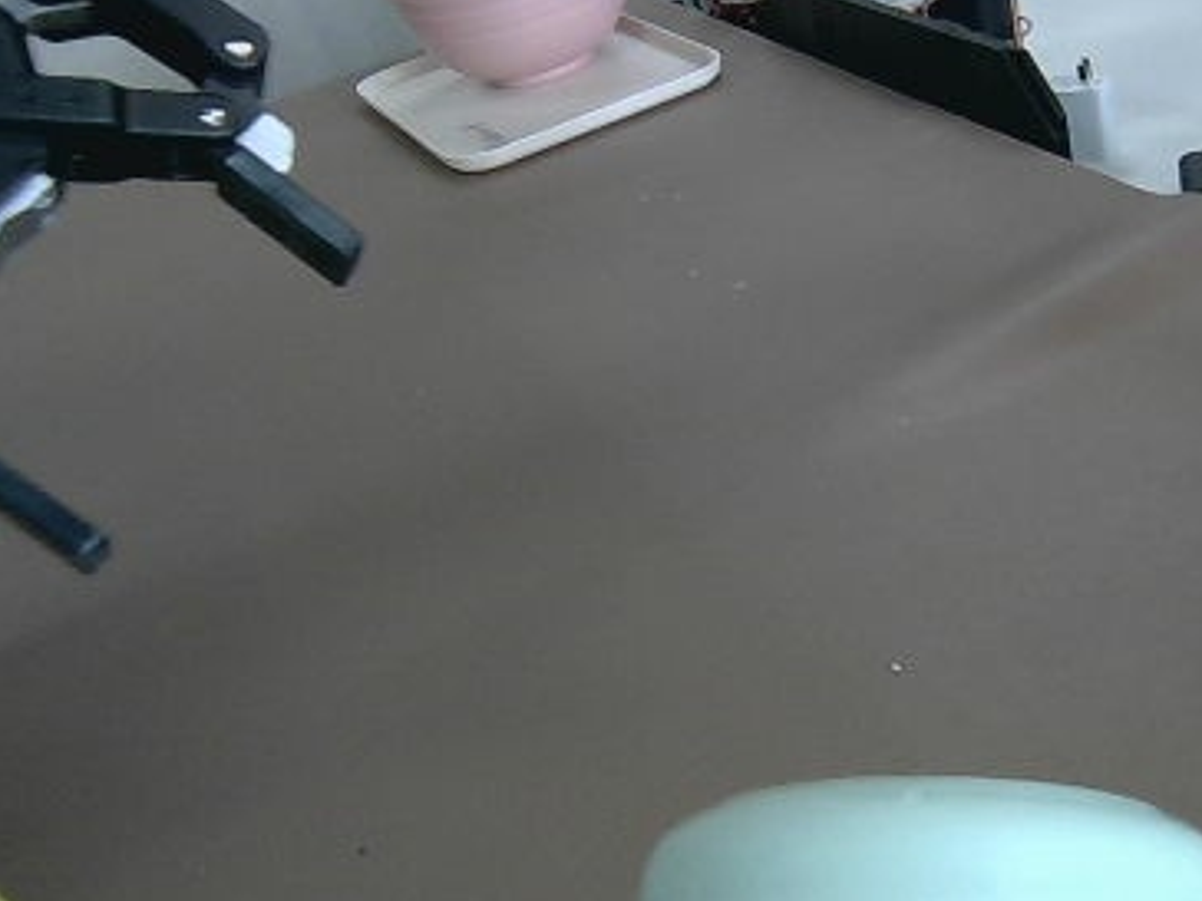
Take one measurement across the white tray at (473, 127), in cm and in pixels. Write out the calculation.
True span ~ 25.6 cm
Edge pixels: (398, 124), (719, 62)
Apparent span = sqrt((719 - 398)**2 + (124 - 62)**2) = 327 px
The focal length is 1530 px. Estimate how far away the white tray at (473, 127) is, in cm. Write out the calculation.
Depth = focal length * true span / apparent span = 1530 * 25.6 / 327 = 119.8 cm
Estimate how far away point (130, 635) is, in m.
0.659
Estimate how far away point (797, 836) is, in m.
0.158
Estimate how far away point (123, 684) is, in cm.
62.8
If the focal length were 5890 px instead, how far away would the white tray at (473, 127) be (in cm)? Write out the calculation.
Depth = focal length * true span / apparent span = 5890 * 25.6 / 327 = 461.1 cm
